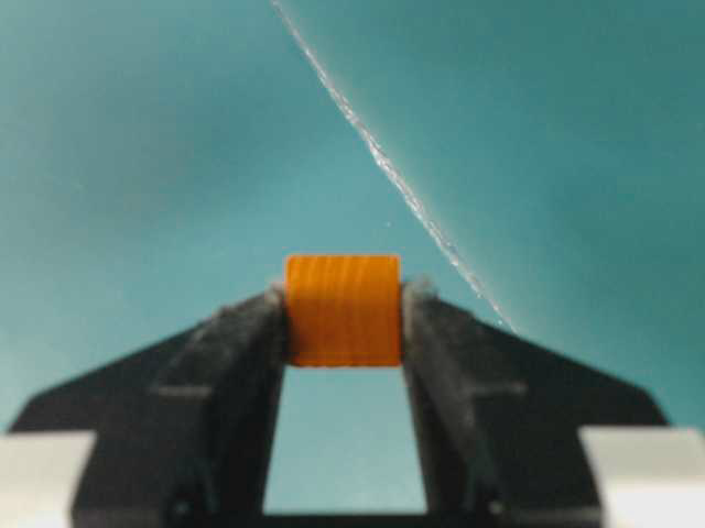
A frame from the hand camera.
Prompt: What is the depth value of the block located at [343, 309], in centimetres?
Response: Approximately 14.5cm.

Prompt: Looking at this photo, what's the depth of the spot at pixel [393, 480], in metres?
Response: Its depth is about 0.318m.

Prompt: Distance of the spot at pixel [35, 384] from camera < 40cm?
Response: Yes

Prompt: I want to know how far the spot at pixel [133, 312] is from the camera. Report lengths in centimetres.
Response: Depth: 31.8cm.

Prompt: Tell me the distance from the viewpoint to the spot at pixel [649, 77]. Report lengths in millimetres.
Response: Somewhere near 306mm.

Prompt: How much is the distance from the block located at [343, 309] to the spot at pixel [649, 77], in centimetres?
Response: It comes to 22.6cm.

